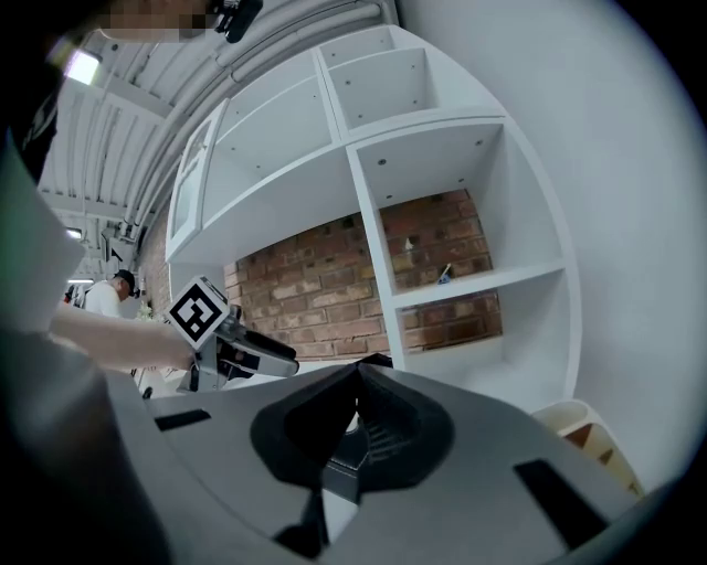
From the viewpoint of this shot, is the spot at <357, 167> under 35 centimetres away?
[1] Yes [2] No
1
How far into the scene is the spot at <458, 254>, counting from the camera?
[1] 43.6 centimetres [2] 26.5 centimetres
1
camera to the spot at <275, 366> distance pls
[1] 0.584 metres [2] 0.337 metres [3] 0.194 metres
3
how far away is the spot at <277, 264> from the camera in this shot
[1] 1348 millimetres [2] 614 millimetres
2
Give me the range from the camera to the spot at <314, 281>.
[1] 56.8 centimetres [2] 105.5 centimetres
1
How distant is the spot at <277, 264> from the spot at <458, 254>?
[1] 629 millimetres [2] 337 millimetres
1
